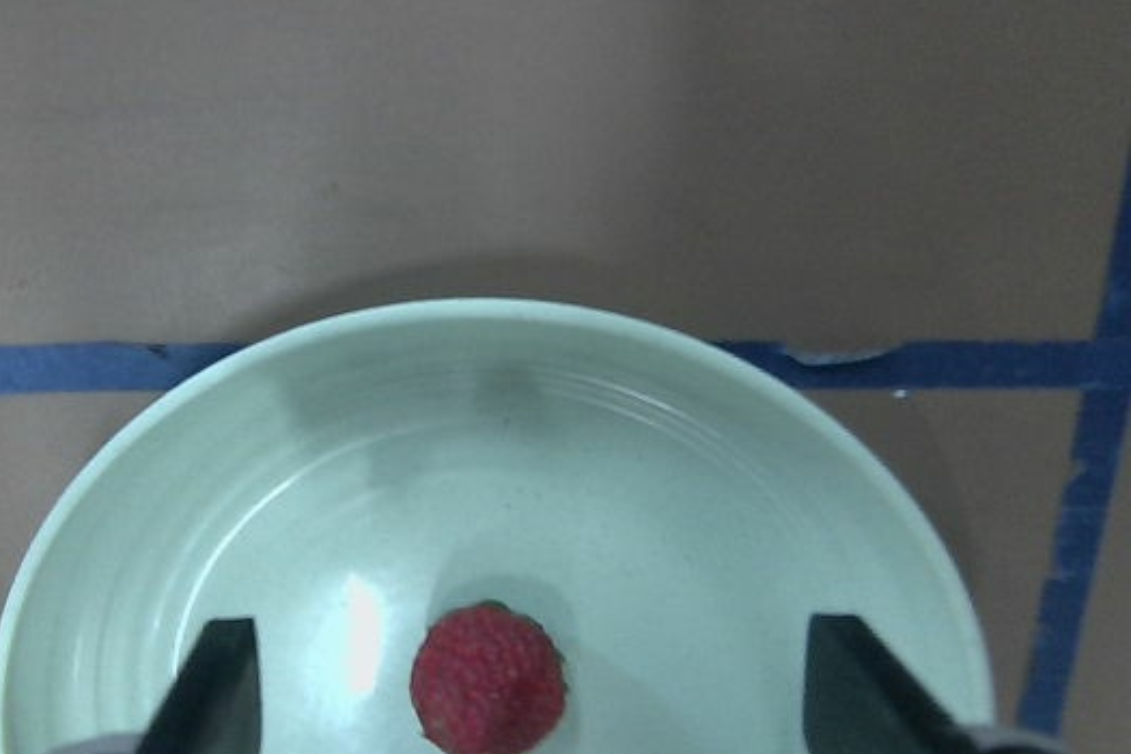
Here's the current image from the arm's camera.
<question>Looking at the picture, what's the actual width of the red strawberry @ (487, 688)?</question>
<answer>1.2 inches</answer>
